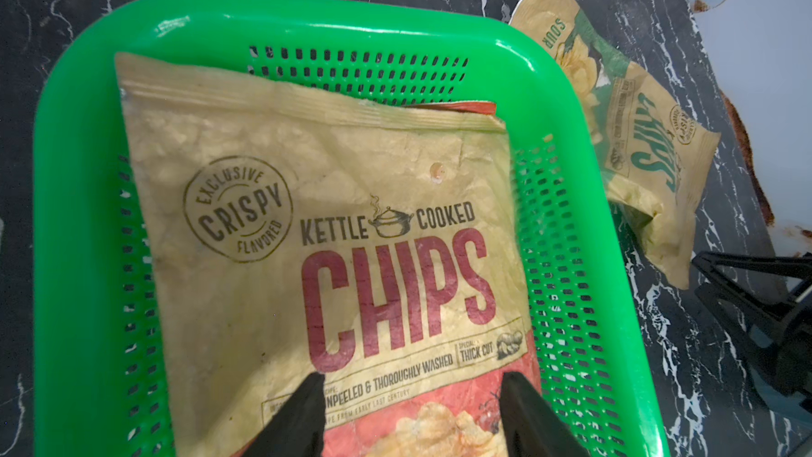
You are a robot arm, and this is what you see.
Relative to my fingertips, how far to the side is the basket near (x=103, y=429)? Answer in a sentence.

To line the gripper up with the basket near (x=103, y=429), it needs to move 10.9 centimeters to the left.

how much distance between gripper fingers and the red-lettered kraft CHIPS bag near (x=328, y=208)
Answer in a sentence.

The distance from the fingertips to the red-lettered kraft CHIPS bag near (x=328, y=208) is 9.4 centimeters.

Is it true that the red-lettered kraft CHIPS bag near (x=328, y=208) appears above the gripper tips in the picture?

Yes.

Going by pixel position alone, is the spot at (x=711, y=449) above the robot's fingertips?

No.

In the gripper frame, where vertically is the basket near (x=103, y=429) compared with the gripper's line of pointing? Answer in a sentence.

The vertical component of the basket near (x=103, y=429)'s offset from the gripper axis, in the wrist image, is 2.2 centimeters down.

